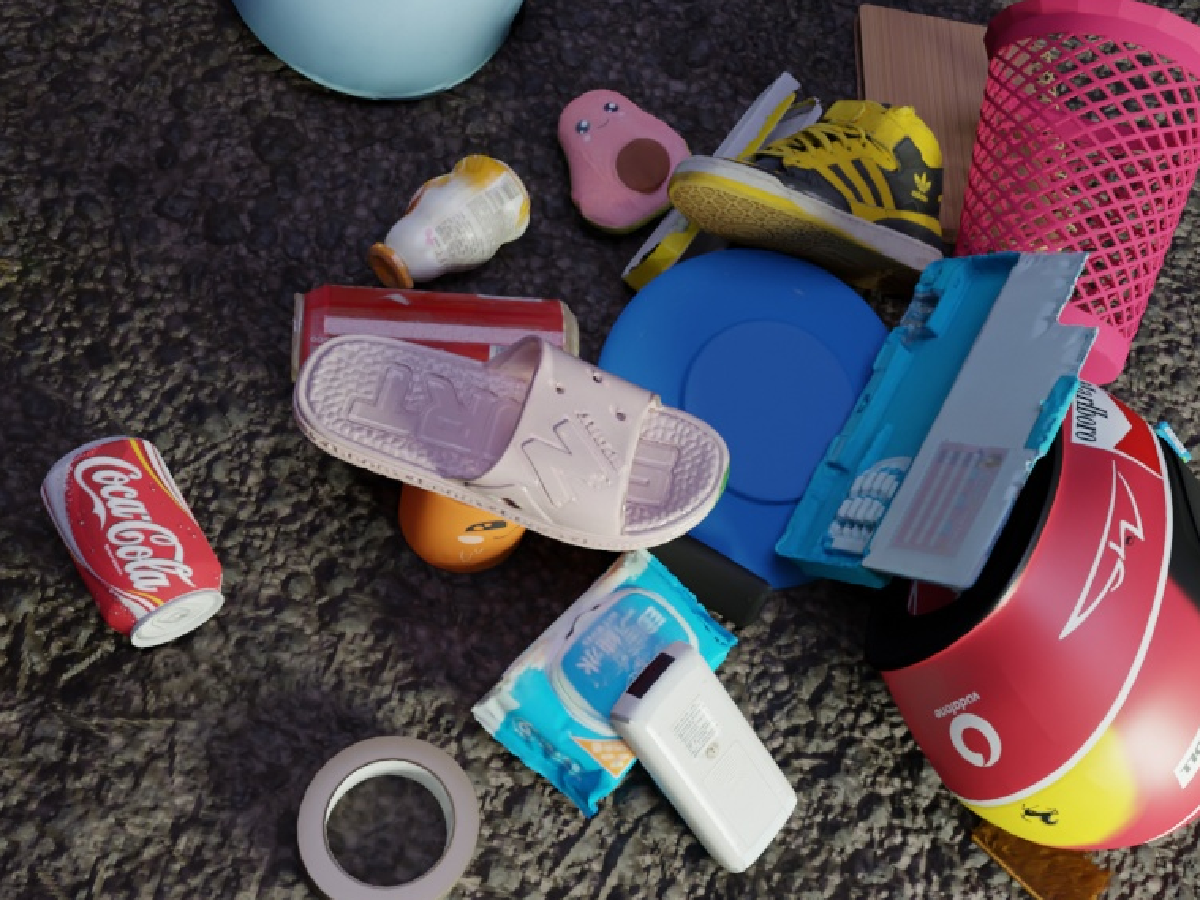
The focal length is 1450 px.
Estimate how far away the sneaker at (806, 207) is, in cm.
97.9
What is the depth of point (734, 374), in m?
0.92
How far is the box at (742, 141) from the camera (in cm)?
102.2
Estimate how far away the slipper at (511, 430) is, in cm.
78.2
